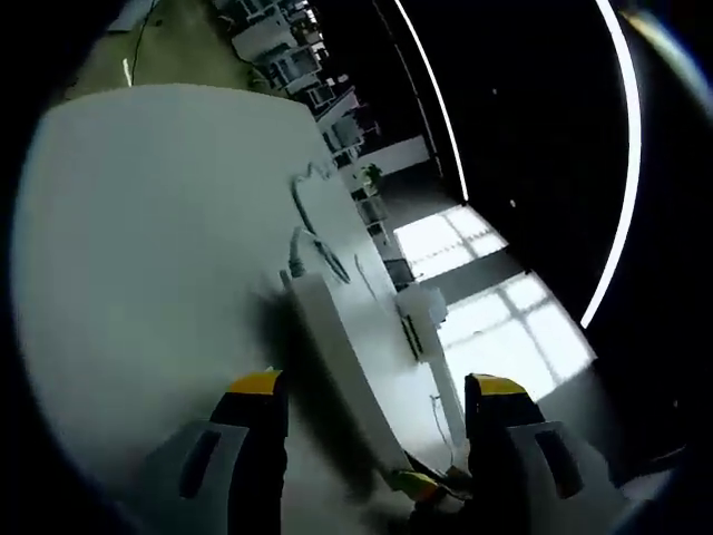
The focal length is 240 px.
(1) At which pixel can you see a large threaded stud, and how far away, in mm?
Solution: I can't tell, because I don't see any large threaded stud.
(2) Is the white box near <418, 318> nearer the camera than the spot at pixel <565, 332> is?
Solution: Yes.
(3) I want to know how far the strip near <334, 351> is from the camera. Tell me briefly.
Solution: 146 mm.
